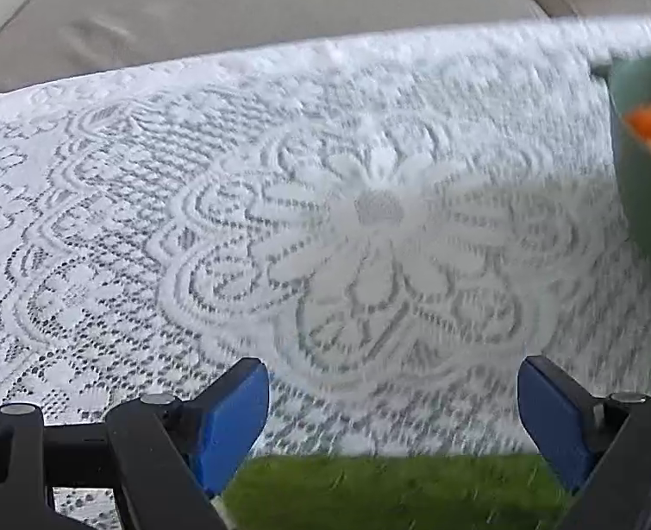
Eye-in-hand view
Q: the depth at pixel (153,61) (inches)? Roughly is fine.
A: 24
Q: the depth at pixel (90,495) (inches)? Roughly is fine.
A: 10
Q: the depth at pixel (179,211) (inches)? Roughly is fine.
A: 15
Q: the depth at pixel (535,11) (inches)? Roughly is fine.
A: 27
